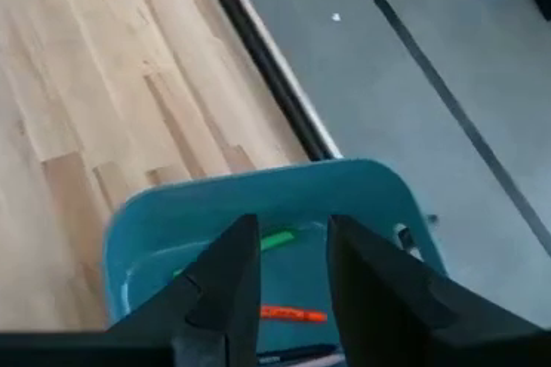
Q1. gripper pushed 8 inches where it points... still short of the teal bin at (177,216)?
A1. Yep

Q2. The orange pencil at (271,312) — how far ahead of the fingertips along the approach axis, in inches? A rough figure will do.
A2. Looks like 11 inches.

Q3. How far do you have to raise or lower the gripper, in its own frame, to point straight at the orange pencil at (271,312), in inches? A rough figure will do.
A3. It's 10 inches down in the gripper's frame.

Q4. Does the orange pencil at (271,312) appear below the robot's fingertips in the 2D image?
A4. Yep.

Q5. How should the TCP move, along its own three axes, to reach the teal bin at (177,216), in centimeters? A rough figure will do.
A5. Shift 8 centimeters left, 14 centimeters down and 27 centimeters forward.

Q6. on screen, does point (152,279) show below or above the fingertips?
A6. In the picture, point (152,279) is below the fingertips.

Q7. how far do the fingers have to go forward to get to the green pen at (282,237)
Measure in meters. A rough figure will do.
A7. About 0.34 meters, forward only.

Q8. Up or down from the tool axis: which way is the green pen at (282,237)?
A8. Go down.

